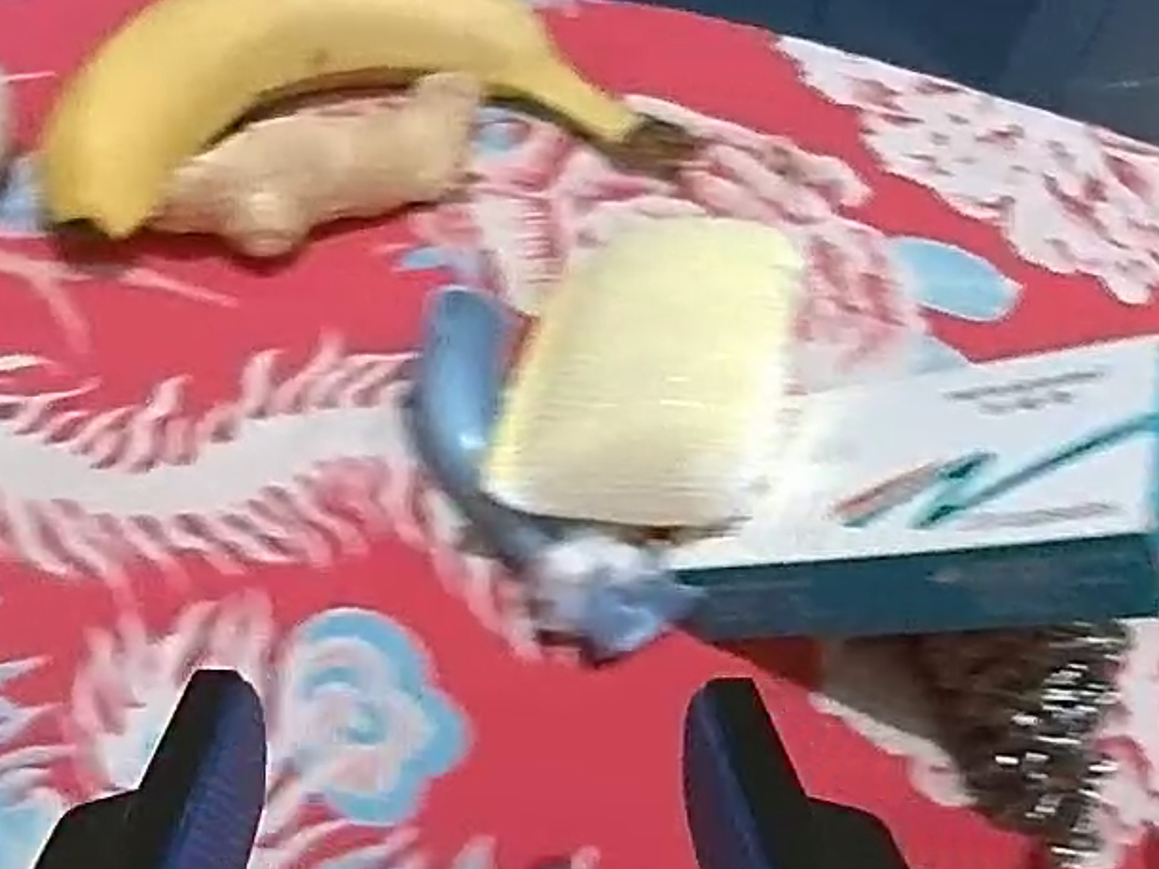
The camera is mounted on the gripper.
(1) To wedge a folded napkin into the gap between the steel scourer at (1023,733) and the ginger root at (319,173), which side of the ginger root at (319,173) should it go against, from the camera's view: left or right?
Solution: Right
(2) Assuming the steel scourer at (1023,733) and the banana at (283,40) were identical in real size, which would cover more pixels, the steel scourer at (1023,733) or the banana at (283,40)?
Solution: The steel scourer
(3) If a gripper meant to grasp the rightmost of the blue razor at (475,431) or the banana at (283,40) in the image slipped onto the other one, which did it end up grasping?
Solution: The banana
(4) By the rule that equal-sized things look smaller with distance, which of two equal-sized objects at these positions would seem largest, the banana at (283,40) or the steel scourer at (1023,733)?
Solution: The steel scourer
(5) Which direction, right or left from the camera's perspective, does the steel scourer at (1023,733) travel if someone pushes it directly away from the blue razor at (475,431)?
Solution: Right
